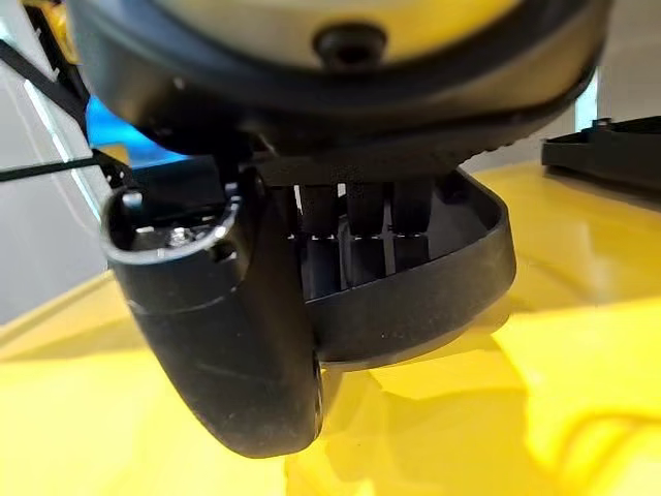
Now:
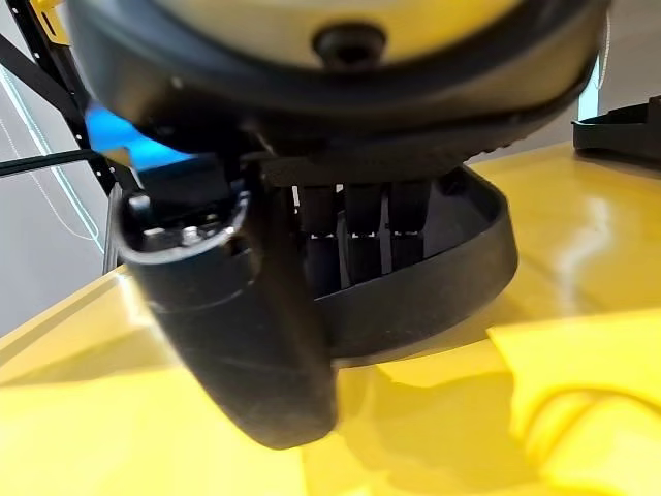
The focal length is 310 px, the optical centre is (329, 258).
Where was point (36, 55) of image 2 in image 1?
[57, 70]
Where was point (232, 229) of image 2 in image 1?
moved
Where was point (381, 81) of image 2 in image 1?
on the gripper
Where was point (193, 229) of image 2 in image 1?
moved
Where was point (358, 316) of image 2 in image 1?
moved
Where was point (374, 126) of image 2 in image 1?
on the gripper
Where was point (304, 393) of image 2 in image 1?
on the gripper
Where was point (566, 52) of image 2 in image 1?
on the gripper
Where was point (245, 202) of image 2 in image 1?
on the gripper
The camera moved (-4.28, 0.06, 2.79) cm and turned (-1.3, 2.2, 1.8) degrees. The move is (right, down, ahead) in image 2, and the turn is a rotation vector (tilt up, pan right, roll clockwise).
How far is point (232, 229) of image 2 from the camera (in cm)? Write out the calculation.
Same point in image 1: it moved, so can't triangulate
Depth ≈ 5.3 cm
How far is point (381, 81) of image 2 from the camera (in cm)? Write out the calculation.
Same point in image 1: it moves with the camera, so can't triangulate
Depth ≈ 4.8 cm
